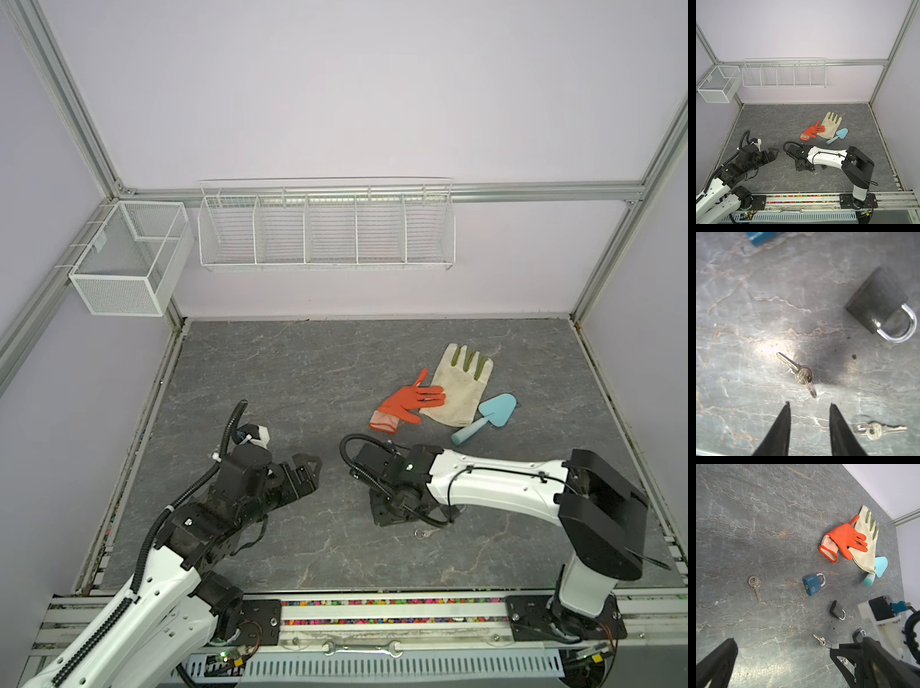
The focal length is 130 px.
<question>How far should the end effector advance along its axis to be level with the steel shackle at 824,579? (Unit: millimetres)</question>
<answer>207 millimeters</answer>
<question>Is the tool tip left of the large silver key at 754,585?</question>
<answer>no</answer>
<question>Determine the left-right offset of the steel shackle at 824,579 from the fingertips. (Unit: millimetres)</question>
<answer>73 millimeters right</answer>
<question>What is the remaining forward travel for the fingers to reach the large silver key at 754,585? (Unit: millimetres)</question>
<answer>129 millimeters</answer>
